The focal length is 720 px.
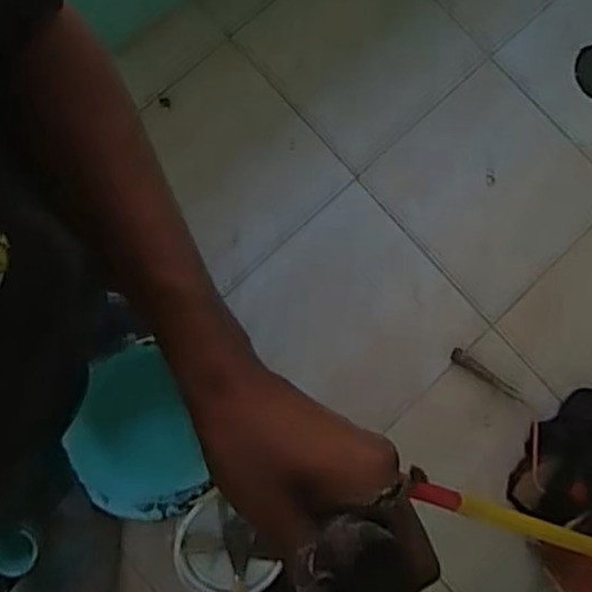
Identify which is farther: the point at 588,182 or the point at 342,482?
the point at 588,182

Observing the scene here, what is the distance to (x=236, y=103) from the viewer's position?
4.700ft

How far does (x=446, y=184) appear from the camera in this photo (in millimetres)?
1484

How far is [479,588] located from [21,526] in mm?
860

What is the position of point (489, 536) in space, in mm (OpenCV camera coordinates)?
(378, 456, 1547)

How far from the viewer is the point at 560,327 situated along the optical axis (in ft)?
4.911

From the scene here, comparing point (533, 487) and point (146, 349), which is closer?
point (146, 349)

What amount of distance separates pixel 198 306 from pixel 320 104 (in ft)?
3.855

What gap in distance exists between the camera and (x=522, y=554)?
155.3 cm

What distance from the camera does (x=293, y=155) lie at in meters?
1.461

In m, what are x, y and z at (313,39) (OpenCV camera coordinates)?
(0.038, -0.550, 1.476)

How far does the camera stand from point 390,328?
58.04 inches

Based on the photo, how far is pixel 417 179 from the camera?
147.8 cm

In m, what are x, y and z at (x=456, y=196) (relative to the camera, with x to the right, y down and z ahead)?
(0.331, -0.209, 1.488)

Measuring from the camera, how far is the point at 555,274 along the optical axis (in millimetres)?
1513

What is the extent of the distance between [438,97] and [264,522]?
51.01 inches

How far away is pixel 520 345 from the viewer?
1.483 metres

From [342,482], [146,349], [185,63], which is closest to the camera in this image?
[342,482]

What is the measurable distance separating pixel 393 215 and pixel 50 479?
0.808 m

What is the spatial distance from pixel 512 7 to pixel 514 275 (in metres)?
0.588

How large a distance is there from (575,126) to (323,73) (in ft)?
1.817

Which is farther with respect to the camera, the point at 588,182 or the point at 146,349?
the point at 588,182

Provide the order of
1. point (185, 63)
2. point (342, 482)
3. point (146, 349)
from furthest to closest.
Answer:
point (185, 63) → point (146, 349) → point (342, 482)
